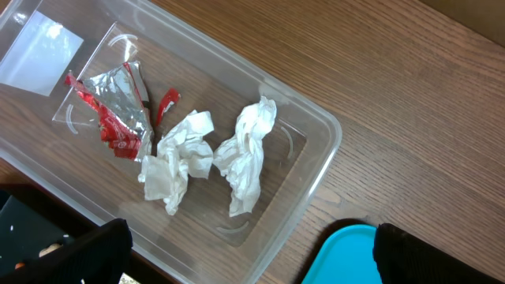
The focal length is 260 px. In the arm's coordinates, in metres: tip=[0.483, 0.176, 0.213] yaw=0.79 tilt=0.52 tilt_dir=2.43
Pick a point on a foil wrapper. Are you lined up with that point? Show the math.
Foil wrapper: at (113, 91)
Going straight down, the gripper lands at: (258, 185)
Offset right in the picture ≈ -0.178 m
Offset up in the picture ≈ 0.108 m
Picture right, in the arm's axes = (cos(yaw), sin(yaw)) = (cos(0.79), sin(0.79)) = (0.704, 0.710)
Picture up, in the arm's axes = (-sin(yaw), cos(yaw)) = (-0.710, 0.704)
Move = offset right × picture right + offset up × picture up = -0.178 × (0.704, 0.710) + 0.108 × (-0.710, 0.704) = (-0.202, -0.050) m
Goal = tip + move = (0.483, 0.176) + (-0.202, -0.050) = (0.281, 0.126) m
Length of the move = √((-0.202)² + (-0.050)²) = 0.208 m
Lined up (within 0.02 m)? 0.208 ≥ 0.02, so no
